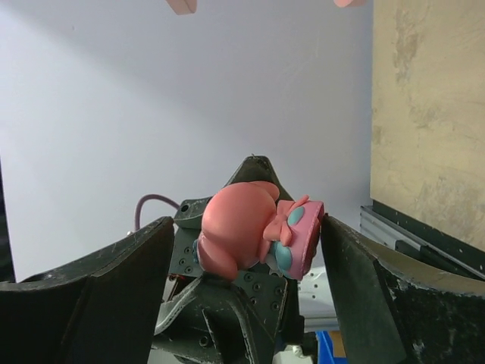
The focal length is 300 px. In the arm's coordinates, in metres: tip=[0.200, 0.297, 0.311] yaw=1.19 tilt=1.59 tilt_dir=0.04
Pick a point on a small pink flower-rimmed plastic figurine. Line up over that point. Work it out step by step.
Small pink flower-rimmed plastic figurine: at (248, 230)
Spot straight below the gripper: right of the picture
Error right in the picture ≈ -0.021 m
Error up in the picture ≈ 0.007 m
Picture right, in the arm's axes = (cos(yaw), sin(yaw)) = (cos(1.19), sin(1.19)) = (0.372, 0.928)
Picture up, in the arm's axes = (-sin(yaw), cos(yaw)) = (-0.928, 0.372)
Move = error right × picture right + error up × picture up = -0.021 × (0.372, 0.928) + 0.007 × (-0.928, 0.372) = (-0.014, -0.017) m
New position = tip + move = (0.200, 0.297) + (-0.014, -0.017) = (0.186, 0.280) m
Distance to move = √((-0.014)² + (-0.017)²) = 0.022 m
Lined up before the move (within 0.02 m)? 0.022 ≥ 0.02, so no
